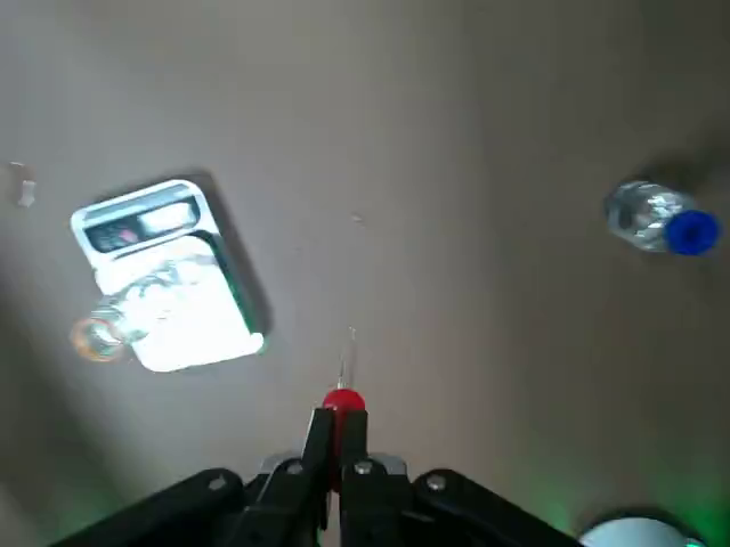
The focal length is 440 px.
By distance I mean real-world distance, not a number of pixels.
Measured point to point, the spot at pixel (422, 288) and the spot at pixel (265, 378) are 22.6cm apart.
The camera depth at the spot at pixel (262, 168) is 45.1cm.
The spot at pixel (72, 32) lies at roughly 41.5cm from the camera.
